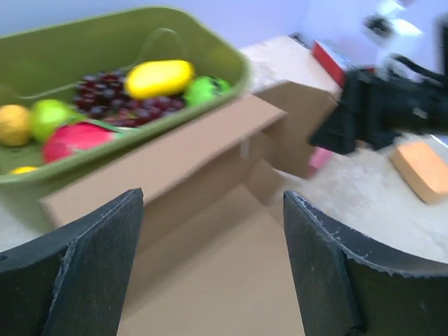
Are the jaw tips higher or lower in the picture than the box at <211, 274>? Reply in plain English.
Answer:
The jaw tips are higher in the picture.
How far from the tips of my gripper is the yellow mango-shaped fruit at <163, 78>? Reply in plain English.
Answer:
About 39.2 cm straight-line.
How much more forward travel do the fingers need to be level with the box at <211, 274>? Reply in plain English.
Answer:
6.9 cm or so.
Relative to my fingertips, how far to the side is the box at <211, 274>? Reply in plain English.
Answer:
Approximately 1.6 cm left.
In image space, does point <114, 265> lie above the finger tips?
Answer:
No.
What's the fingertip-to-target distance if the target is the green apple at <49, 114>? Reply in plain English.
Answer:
Estimated at 40.5 cm.
